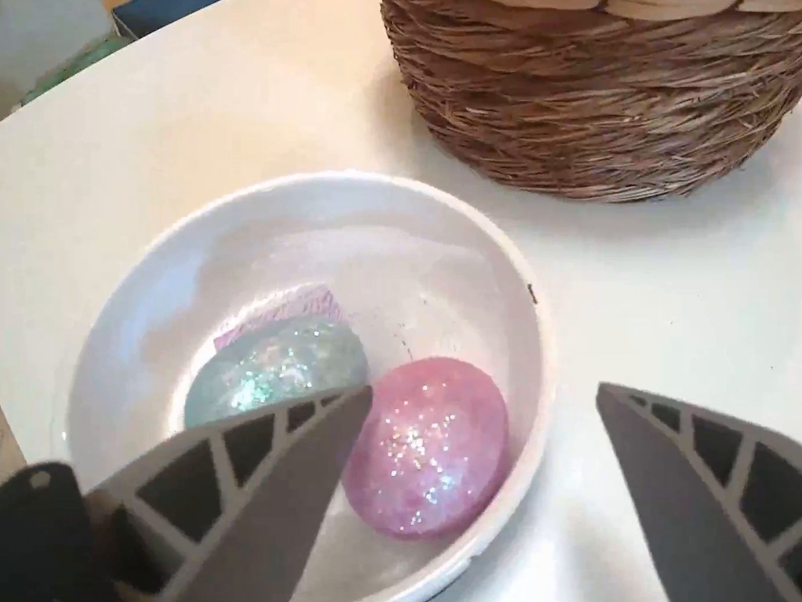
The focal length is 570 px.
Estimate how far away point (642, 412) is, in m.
0.098
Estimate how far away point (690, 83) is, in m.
0.198
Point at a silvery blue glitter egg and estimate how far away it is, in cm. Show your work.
Position in the image: (278, 362)
Edges: (190, 385), (360, 342)
Apparent span = sqrt((360 - 190)^2 + (385 - 342)^2) = 175 px
Physical span ≈ 4.7 cm
Distance from the camera = focal length * physical span / apparent span = 570 * 4.7 / 175 = 15.3 cm
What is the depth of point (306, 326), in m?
0.159
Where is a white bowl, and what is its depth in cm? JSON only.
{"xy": [424, 277], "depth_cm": 19.9}
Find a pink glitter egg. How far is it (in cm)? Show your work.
Position in the image: (429, 459)
Edges: (403, 537), (463, 361)
Apparent span = sqrt((463 - 403)^2 + (537 - 361)^2) = 186 px
Physical span ≈ 4.4 cm
Distance from the camera = focal length * physical span / apparent span = 570 * 4.4 / 186 = 13.5 cm
